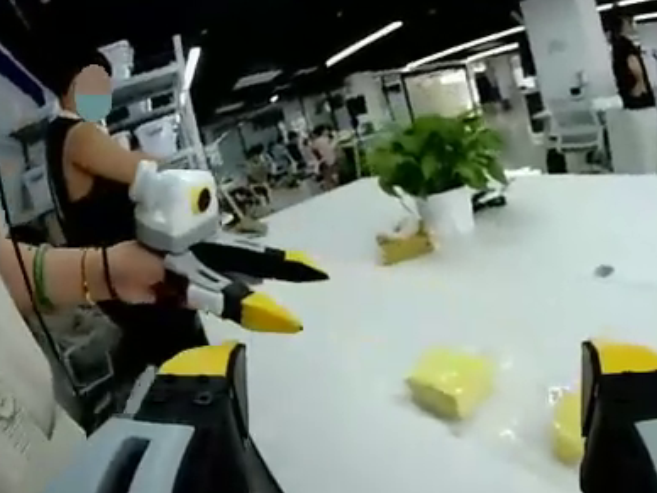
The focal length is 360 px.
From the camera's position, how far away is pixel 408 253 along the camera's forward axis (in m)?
0.859

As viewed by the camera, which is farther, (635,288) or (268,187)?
(268,187)

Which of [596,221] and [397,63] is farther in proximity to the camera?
[397,63]

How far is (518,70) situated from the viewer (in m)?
4.513

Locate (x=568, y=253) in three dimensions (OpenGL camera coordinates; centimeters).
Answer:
(47.4, -2.8, -60.1)

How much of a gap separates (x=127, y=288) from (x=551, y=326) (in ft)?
1.794

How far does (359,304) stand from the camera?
738 millimetres

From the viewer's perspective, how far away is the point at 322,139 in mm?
5789

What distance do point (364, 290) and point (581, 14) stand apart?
543.6 cm

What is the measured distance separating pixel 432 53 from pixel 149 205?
582.6cm

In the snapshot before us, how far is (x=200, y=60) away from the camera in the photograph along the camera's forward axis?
14.586 ft

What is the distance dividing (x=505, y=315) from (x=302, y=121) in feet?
19.399

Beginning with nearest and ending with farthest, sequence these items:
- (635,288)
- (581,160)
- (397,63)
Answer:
1. (635,288)
2. (581,160)
3. (397,63)

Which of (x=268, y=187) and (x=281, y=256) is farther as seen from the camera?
(x=268, y=187)

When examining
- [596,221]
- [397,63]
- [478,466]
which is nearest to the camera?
[478,466]

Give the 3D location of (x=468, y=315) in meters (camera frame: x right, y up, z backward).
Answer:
(0.230, -0.123, -0.566)

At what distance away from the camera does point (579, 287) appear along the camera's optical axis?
19.39 inches

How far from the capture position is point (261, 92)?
5.796 metres

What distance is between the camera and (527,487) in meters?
0.251

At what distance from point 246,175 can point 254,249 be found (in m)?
5.768

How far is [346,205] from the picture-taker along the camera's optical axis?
163.9 centimetres

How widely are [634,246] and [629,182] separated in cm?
44.3

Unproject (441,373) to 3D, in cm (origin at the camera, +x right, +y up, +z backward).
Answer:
(13.1, -16.2, -40.9)
